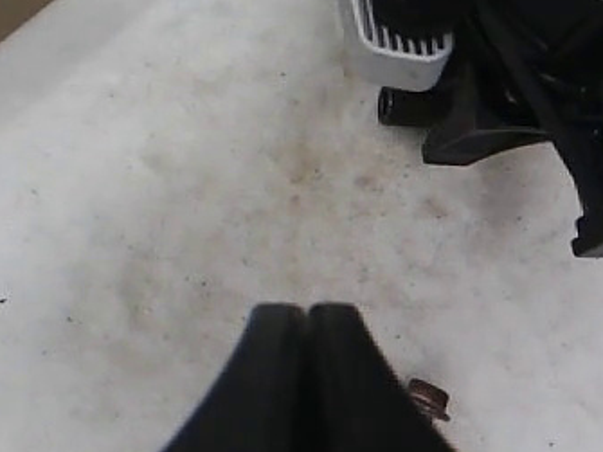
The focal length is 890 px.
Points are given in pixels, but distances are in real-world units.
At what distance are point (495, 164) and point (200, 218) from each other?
4.92 inches

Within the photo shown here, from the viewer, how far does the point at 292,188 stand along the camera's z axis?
1.171 feet

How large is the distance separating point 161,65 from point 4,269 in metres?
0.10

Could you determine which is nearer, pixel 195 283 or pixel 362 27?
pixel 362 27

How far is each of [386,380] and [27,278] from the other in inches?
10.27

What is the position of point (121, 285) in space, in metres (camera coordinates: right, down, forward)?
(-0.068, 0.022, 0.338)

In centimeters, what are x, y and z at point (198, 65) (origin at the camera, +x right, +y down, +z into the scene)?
(-4.3, -6.6, 36.2)

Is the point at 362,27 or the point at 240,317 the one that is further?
the point at 240,317

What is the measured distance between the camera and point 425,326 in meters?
0.35

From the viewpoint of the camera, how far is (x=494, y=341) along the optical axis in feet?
1.16

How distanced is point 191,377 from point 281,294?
0.148ft

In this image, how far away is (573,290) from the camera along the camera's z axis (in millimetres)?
365

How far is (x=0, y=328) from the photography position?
1.077 ft

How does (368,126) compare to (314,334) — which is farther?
(368,126)

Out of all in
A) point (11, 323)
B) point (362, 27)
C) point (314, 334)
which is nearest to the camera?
point (314, 334)

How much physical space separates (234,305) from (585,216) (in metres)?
0.14

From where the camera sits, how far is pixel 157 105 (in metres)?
0.36

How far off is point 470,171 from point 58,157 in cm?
16.7

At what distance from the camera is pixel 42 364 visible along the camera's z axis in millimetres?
328

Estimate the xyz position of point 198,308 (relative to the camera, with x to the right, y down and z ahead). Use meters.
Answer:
(-0.039, 0.031, 0.340)

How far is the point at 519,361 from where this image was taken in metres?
0.35

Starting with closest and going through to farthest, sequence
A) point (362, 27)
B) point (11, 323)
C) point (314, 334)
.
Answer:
point (314, 334), point (362, 27), point (11, 323)

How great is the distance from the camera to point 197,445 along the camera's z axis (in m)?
0.08
